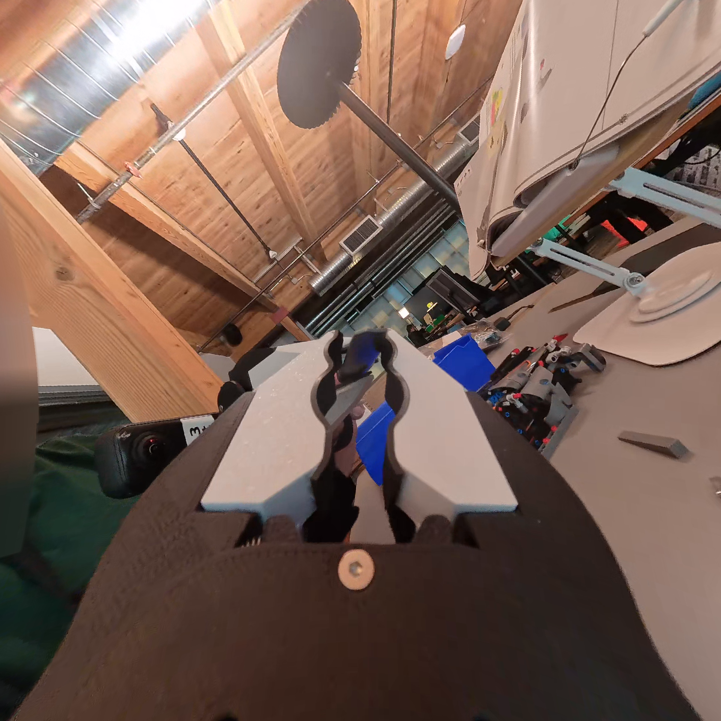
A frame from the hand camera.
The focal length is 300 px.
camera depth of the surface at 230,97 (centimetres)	255.7
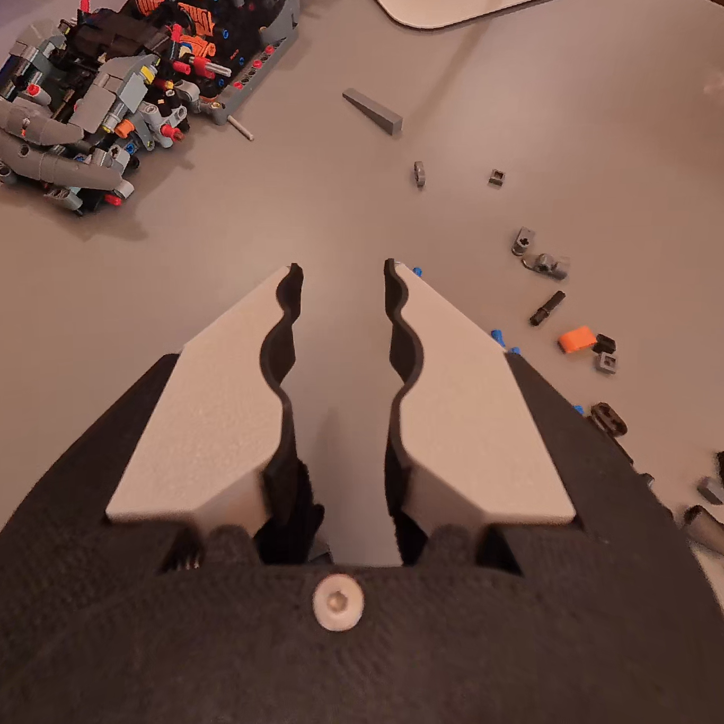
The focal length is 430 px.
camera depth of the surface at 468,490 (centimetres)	7.0
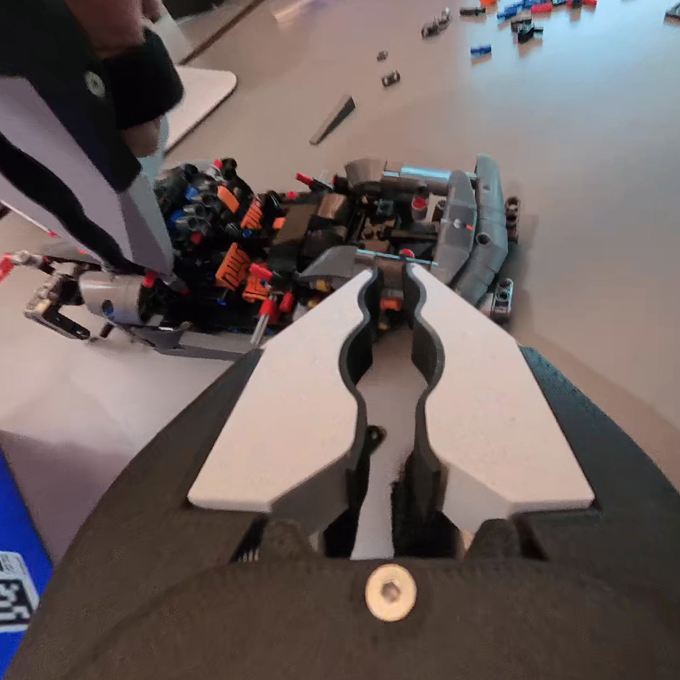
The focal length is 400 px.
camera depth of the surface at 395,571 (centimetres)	5.3
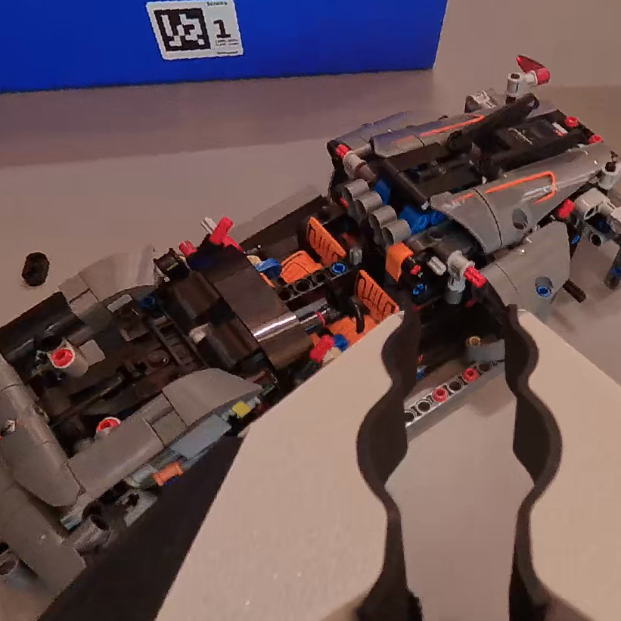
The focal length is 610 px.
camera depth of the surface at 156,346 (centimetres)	22.7
